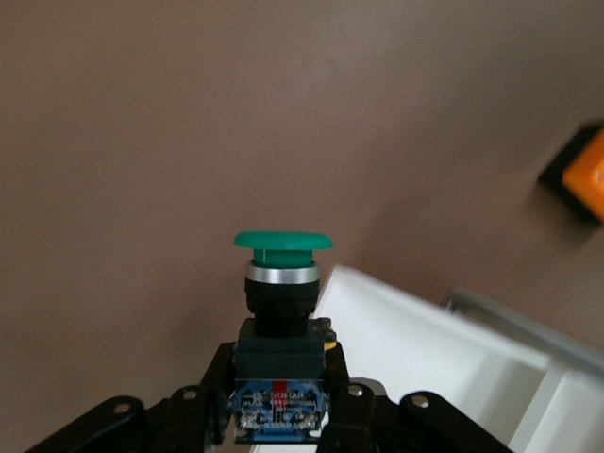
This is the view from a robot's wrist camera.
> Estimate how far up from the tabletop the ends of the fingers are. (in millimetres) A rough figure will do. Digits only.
187
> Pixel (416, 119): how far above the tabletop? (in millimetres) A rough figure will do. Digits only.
0
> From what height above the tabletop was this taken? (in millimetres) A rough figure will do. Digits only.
342
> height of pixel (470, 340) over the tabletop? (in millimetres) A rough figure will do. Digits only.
79
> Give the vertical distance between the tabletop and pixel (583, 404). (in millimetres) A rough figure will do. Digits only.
165
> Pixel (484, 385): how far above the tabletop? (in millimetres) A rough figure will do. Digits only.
93
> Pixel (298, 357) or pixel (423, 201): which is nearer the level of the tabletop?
pixel (423, 201)
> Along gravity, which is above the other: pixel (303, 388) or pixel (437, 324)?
pixel (303, 388)
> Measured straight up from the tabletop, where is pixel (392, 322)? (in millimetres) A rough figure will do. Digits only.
77
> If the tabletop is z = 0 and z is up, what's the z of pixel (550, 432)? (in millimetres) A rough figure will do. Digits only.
157
